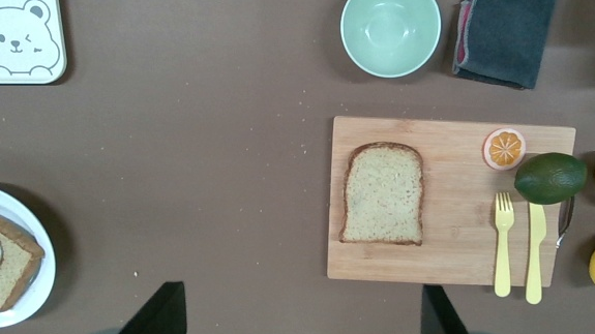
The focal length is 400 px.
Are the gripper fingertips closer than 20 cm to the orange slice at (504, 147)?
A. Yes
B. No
B
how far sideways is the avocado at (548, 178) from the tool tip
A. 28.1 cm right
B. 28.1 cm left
A
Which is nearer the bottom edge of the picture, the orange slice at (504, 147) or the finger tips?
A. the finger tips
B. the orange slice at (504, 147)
A
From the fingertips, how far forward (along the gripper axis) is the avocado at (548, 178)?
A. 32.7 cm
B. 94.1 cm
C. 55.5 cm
A
